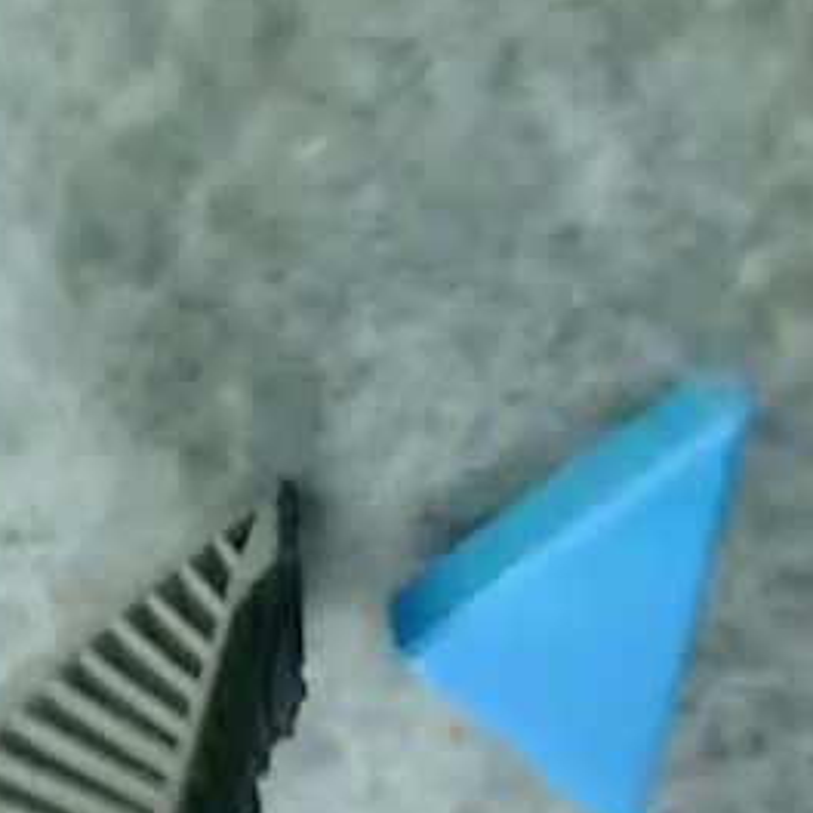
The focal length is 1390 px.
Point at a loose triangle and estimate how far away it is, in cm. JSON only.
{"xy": [586, 608], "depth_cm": 11.3}
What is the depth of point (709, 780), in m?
0.134
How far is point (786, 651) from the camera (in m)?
0.126
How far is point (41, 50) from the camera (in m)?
0.095
